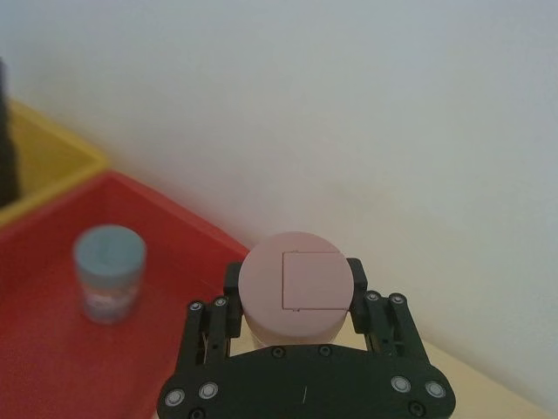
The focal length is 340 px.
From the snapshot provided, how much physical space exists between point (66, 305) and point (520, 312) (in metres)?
0.380

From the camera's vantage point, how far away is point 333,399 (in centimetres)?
9.8

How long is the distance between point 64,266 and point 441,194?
1.098 feet

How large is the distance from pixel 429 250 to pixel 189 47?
264 millimetres

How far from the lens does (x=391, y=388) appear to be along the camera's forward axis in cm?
9.9

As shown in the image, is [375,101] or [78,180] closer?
[375,101]

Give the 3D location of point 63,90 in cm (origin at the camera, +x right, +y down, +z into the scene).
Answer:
(-23.9, -13.1, 37.2)

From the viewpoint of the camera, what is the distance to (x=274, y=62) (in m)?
0.264

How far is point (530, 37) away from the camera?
0.200 metres

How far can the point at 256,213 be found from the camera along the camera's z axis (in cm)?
34.8

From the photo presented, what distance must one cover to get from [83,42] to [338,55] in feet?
0.844

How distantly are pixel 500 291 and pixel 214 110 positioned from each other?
11.25 inches

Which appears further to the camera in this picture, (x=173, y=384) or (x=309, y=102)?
(x=309, y=102)

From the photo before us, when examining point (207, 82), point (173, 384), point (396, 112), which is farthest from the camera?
point (207, 82)

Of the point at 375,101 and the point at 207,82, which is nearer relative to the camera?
the point at 375,101

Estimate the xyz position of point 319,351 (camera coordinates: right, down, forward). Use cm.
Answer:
(1.3, 4.7, 11.3)

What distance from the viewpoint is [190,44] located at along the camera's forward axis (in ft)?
0.942

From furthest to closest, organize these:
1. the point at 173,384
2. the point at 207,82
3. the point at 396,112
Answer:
1. the point at 207,82
2. the point at 396,112
3. the point at 173,384

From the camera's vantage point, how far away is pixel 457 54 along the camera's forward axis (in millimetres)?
216

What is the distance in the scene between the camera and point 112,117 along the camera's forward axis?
1.190 ft

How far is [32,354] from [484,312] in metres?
0.367

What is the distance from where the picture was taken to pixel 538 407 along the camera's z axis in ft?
1.013

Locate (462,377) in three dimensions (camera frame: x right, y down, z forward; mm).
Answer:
(156, 144, 291)
